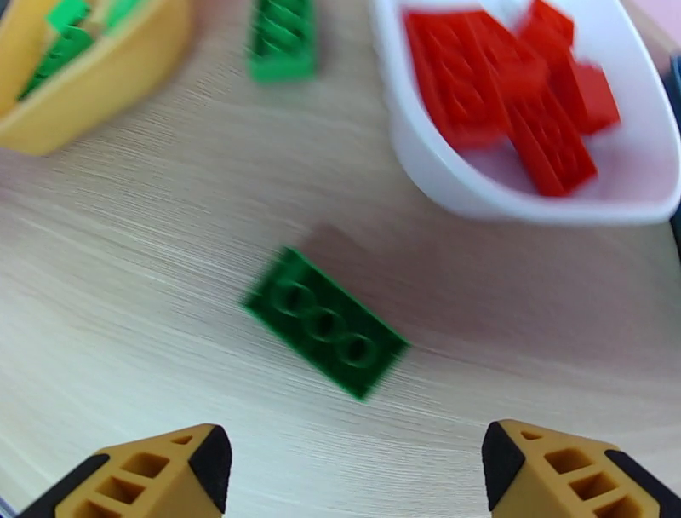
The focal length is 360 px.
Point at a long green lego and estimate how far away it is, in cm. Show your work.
Location: (296, 301)
Endpoints: (266, 275), (383, 373)
Size in the image = sqrt((383 - 266)**2 + (373 - 275)**2) = 153 px
Real size ~ 6.1 cm
Distance = focal length * real size / size in the image = 360 * 6.1 / 153 = 14.4 cm
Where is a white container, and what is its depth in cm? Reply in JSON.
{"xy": [481, 184], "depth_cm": 10.0}
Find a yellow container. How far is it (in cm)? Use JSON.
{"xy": [133, 56], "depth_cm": 11.5}
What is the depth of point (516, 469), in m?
0.07
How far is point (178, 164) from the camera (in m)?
0.16
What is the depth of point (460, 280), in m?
0.17
